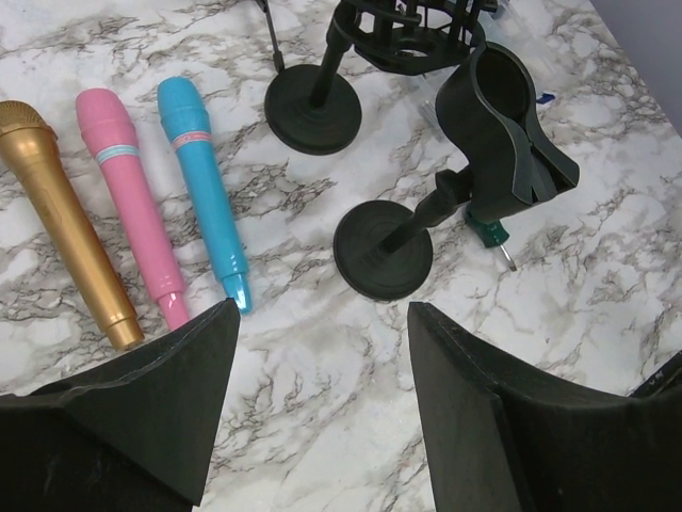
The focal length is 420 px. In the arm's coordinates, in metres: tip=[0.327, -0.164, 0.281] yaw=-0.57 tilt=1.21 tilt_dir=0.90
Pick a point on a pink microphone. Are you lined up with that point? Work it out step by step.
Pink microphone: pixel (108, 128)
Going straight down, the gripper lands at: (264, 367)
Offset right in the picture ≈ -0.154 m
Offset up in the picture ≈ 0.197 m
Picture right, in the arm's axes = (cos(yaw), sin(yaw)) = (cos(-0.57), sin(-0.57)) = (0.842, -0.540)
Picture up, in the arm's axes = (-sin(yaw), cos(yaw)) = (0.540, 0.842)
Move = offset right × picture right + offset up × picture up = -0.154 × (0.842, -0.540) + 0.197 × (0.540, 0.842) = (-0.023, 0.249) m
New position = tip + move = (0.327, -0.164) + (-0.023, 0.249) = (0.304, 0.085) m
Distance to move = √((-0.023)² + 0.249²) = 0.250 m
Lined up (within 0.02 m)? 0.250 ≥ 0.02, so no
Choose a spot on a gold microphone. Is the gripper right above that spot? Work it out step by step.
Gold microphone: pixel (29, 152)
Going straight down, the gripper lands at: (264, 367)
Offset right in the picture ≈ -0.210 m
Offset up in the picture ≈ 0.167 m
Picture right, in the arm's axes = (cos(yaw), sin(yaw)) = (cos(-0.57), sin(-0.57)) = (0.842, -0.540)
Picture up, in the arm's axes = (-sin(yaw), cos(yaw)) = (0.540, 0.842)
Move = offset right × picture right + offset up × picture up = -0.210 × (0.842, -0.540) + 0.167 × (0.540, 0.842) = (-0.087, 0.254) m
New position = tip + move = (0.327, -0.164) + (-0.087, 0.254) = (0.240, 0.090) m
Distance to move = √((-0.087)² + 0.254²) = 0.268 m
Lined up (within 0.02 m)? 0.268 ≥ 0.02, so no
